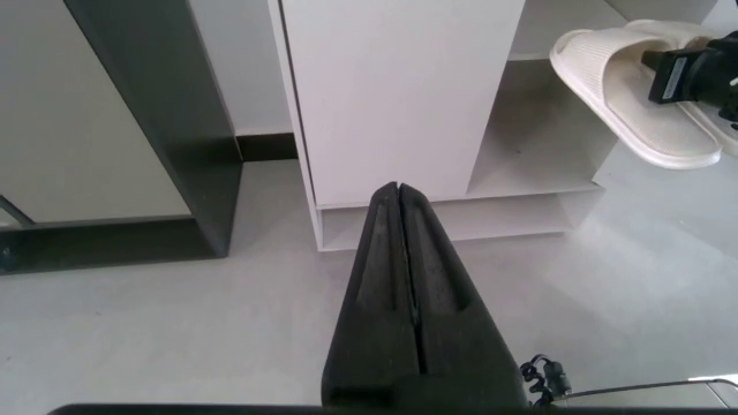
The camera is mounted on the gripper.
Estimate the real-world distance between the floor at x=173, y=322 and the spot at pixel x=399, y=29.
0.441 m
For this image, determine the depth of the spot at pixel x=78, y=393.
0.432 m
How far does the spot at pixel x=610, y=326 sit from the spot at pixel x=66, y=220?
0.691 m
